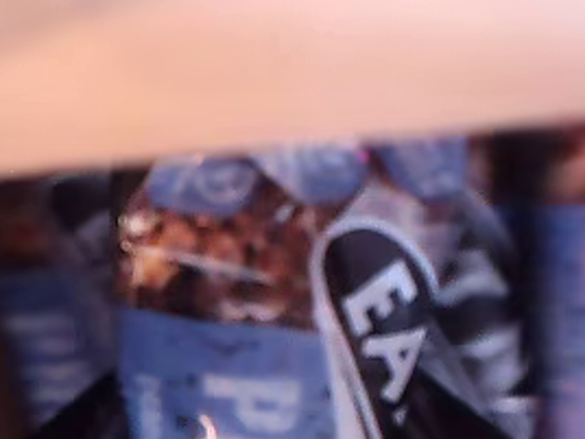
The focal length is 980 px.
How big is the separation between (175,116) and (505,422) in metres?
0.062

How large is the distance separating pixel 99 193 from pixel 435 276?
4.3cm

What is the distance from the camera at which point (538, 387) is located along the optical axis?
5.43 inches

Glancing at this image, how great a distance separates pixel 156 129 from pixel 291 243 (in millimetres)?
27

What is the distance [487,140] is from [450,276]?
17 mm

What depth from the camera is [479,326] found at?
131 mm

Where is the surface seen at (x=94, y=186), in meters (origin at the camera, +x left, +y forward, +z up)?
(0.025, 0.125, 0.004)

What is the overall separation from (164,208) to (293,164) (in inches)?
0.59

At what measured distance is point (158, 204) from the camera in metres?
0.108

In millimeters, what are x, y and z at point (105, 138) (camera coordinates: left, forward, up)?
(24, 123, 10)

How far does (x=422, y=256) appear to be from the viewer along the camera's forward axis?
0.367 feet

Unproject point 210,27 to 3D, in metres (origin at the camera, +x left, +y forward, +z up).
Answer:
(0.010, 0.119, 0.023)

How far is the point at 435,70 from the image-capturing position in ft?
0.392

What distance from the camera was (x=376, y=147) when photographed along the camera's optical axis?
0.111 m

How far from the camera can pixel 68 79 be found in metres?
0.121

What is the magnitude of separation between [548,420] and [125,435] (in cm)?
5.9

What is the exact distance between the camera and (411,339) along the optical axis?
0.110 metres

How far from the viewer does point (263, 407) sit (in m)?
0.106
